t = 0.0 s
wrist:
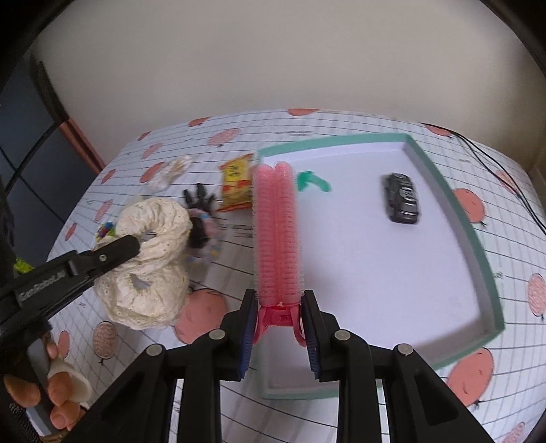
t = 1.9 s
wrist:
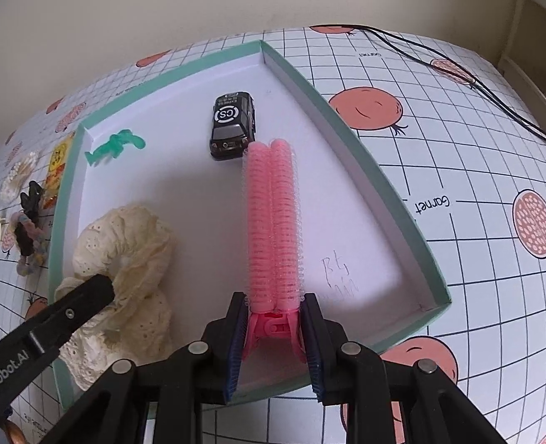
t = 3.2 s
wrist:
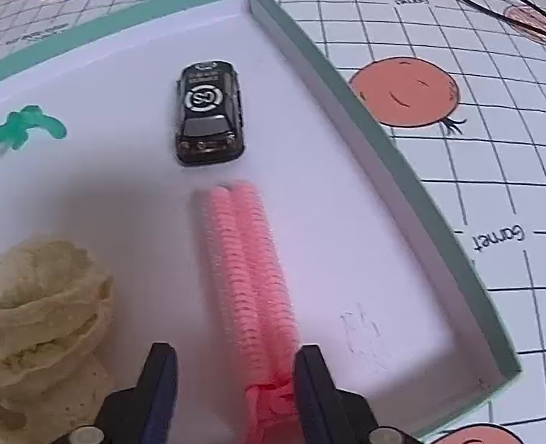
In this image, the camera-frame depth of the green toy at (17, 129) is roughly nine inches.
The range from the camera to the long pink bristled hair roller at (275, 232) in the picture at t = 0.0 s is four inches.
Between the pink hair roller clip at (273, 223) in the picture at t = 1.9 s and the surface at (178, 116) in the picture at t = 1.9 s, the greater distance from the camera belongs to the surface at (178, 116) in the picture at t = 1.9 s.
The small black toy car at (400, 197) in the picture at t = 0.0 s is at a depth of seven inches.
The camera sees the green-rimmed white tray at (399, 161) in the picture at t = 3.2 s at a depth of seven inches.
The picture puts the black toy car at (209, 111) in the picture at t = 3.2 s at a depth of eight inches.
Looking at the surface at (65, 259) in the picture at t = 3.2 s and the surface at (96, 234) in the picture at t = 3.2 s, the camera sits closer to the surface at (65, 259) in the picture at t = 3.2 s.
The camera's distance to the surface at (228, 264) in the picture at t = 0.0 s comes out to nine inches.
